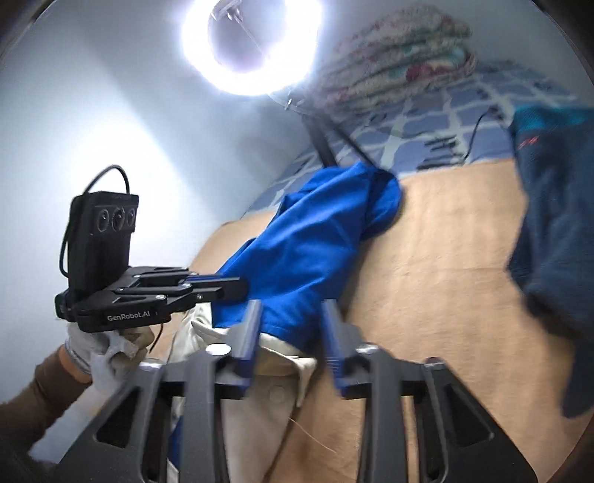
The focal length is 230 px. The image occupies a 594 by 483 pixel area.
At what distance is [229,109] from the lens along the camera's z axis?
2.113ft

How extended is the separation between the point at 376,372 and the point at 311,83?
95.8cm

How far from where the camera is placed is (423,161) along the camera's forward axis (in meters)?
0.298

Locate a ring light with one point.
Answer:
(252, 45)

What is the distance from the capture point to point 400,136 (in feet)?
1.346

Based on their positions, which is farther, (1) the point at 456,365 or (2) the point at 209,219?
(2) the point at 209,219

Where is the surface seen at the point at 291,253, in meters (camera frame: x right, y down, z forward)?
(-0.002, 0.005, 0.181)

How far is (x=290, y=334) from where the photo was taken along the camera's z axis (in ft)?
0.481

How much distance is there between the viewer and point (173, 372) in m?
0.064

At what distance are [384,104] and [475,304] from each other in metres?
0.819

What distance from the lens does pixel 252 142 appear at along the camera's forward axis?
71.2cm

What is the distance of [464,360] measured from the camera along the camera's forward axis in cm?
9.7

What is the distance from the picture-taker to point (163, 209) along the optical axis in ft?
1.728

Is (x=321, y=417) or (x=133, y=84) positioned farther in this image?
(x=133, y=84)

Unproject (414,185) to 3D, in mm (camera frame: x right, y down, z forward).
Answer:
(148, -77, 246)

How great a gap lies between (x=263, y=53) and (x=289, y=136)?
57.3 cm

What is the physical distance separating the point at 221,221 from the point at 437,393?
659mm
